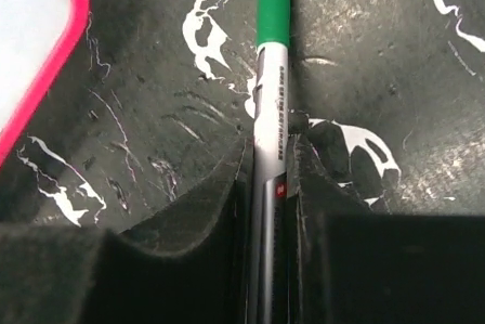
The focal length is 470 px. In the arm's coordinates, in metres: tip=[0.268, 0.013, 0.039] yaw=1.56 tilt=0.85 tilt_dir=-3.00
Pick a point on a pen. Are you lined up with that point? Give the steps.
Pen: pixel (267, 315)
Going straight down, the gripper lands at: (289, 137)
Error right in the image ≈ 0.009 m (measured in the arm's xy plane; from this camera angle, the point appears left of the landing spot)
Error up in the image ≈ -0.029 m
Image right, in the arm's axes = (cos(yaw), sin(yaw)) = (cos(1.56), sin(1.56)) = (0.011, 1.000)
Image up, in the arm's axes = (-sin(yaw), cos(yaw)) = (-1.000, 0.011)
Move = error right × image right + error up × image up = 0.009 × (0.011, 1.000) + (-0.029) × (-1.000, 0.011) = (0.029, 0.009) m
Target = tip + move = (0.268, 0.013) + (0.029, 0.009) = (0.297, 0.022) m
Length of the move = √(0.029² + 0.009²) = 0.030 m
Lined up (within 0.02 m)? 0.030 ≥ 0.02, so no
